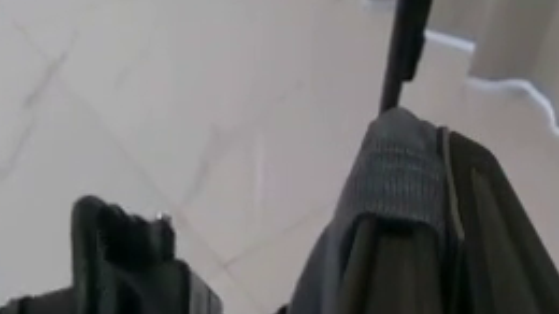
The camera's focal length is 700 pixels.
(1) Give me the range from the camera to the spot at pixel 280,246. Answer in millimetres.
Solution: 1263 mm
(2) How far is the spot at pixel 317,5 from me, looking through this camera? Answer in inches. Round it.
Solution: 69 in
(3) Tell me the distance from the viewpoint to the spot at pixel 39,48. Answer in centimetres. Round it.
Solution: 159 cm
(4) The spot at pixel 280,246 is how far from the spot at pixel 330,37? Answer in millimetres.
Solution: 622 mm
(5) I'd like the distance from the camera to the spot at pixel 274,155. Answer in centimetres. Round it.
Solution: 141 cm
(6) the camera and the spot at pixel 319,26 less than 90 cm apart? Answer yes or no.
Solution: no
